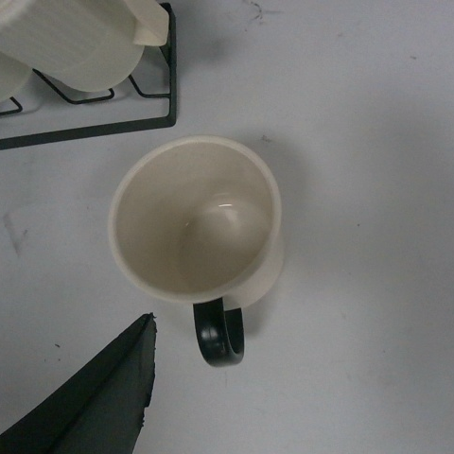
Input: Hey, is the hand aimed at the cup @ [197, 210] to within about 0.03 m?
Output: no
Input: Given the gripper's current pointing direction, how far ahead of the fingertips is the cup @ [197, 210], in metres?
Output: Roughly 0.185 m.
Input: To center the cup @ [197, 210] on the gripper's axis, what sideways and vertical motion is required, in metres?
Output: Left by 0.060 m, then down by 0.062 m.
